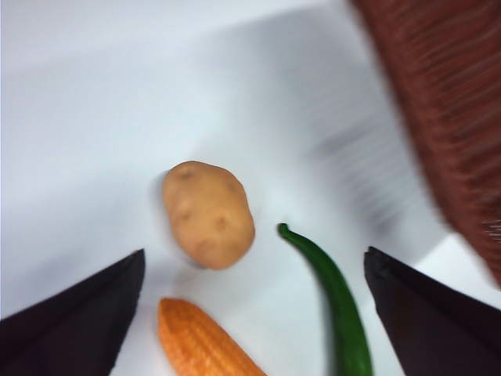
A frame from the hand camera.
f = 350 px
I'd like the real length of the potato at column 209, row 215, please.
0.087 m
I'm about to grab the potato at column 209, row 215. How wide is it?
0.061 m
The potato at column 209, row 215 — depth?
0.261 m
